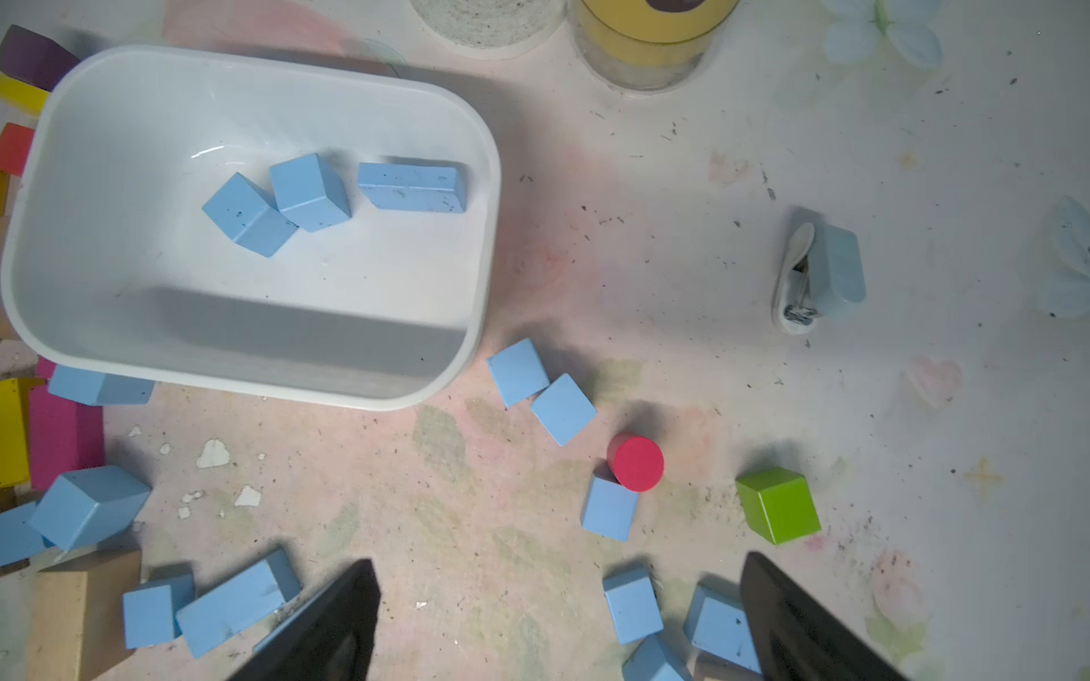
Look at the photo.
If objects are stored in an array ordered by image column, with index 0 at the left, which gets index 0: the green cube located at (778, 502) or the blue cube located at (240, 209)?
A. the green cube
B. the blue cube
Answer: B
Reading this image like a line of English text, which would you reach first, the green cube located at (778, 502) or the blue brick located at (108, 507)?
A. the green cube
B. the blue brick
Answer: B
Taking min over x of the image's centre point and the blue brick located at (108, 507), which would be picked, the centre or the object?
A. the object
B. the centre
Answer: A
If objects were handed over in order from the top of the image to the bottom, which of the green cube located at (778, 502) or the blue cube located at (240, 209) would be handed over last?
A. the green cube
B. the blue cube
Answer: A
